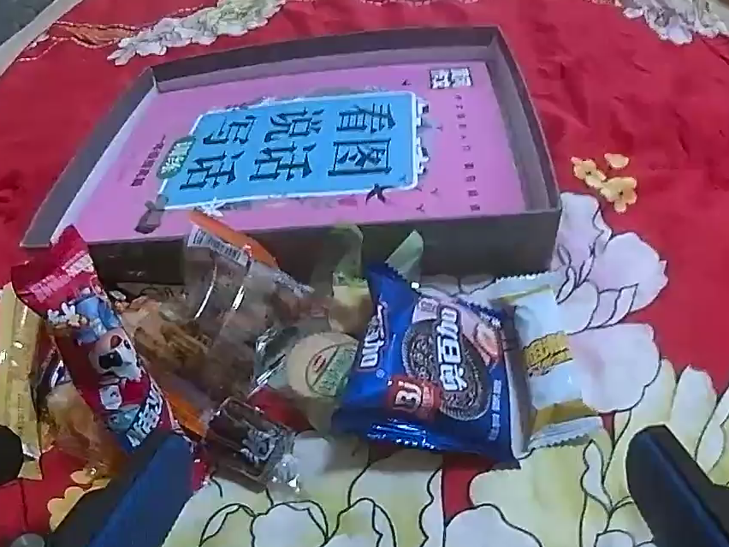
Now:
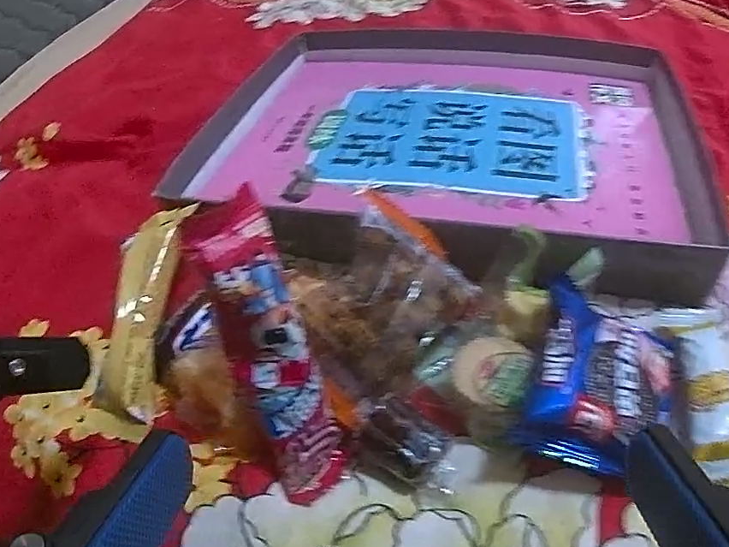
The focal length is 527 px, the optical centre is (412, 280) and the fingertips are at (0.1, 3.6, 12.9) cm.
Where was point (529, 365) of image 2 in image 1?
[354, 354]
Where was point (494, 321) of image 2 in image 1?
[326, 317]
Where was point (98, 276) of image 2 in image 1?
out of view
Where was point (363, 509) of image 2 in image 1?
[221, 510]
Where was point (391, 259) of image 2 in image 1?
[213, 274]
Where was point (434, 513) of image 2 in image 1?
[286, 506]
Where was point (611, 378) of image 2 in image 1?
[431, 356]
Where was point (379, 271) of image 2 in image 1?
[205, 287]
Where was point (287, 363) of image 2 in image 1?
[126, 383]
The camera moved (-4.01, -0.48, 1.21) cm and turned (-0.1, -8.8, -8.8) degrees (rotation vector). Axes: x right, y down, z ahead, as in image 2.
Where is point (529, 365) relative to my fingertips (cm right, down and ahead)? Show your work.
Match in image 1: (354, 354)
Lens distortion: small
Without the rotation = (354, 354) rotated by (0.1, 8.8, 8.8) degrees = (424, 349)
Shift in x = 424 - 529 = -105 px
Pixels from centre = 424 - 412 = 12 px
Depth = (focal length · move right - pixels from centre · move ahead) / shift = (527 · (-4.01) - 12 · 1.21) / (-105) = (-2113.27 - 14.52) / (-105) = -2127.79 / (-105) = 20.3 cm
Right of the camera = (x - centre x) · depth / focal length = (529 - 412) · 20.3 / 527 = 4.5 cm
Down from the camera = (y - centre y) · depth / focal length = (365 - 280) · 20.3 / 527 = 3.3 cm
Offset = (right, down, depth) - fingertips = (4.5, 3.3, 20.3) - (0.1, 3.6, 12.9) = (4.4, -0.3, 7.4) cm
Is that point where the fingertips would close? no
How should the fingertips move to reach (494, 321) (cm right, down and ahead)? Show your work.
Match in image 1: (326, 317)
Lens distortion: small
Without the rotation = (326, 317) rotated by (0.1, 8.8, 8.8) degrees = (403, 308)
Shift in x = 403 - 494 = -91 px
Pixels from centre = 403 - 412 = -9 px
Depth = (focal length · move right - pixels from centre · move ahead) / shift = (527 · (-4.01) - (-9) · 1.21) / (-91) = (-2113.27 - (-10.89)) / (-91) = -2102.38 / (-91) = 23.1 cm
Right of the camera = (x - centre x) · depth / focal length = (494 - 412) · 23.1 / 527 = 3.6 cm
Down from the camera = (y - centre y) · depth / focal length = (321 - 280) · 23.1 / 527 = 1.8 cm
Offset = (right, down, depth) - fingertips = (3.6, 1.8, 23.1) - (0.1, 3.6, 12.9) = (3.5, -1.8, 10.2) cm
Is that point where the fingertips would close? no
